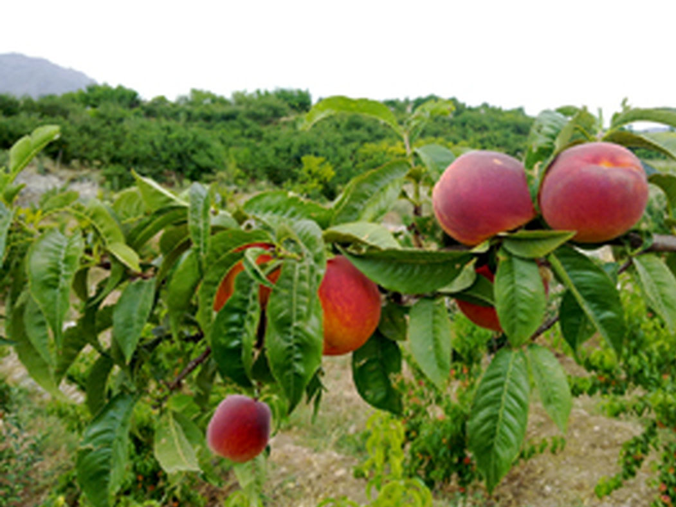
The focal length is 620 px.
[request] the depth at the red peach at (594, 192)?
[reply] About 38.7 centimetres
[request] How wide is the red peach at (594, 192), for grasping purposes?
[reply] About 7.0 centimetres
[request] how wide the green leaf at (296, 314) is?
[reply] About 3.1 centimetres
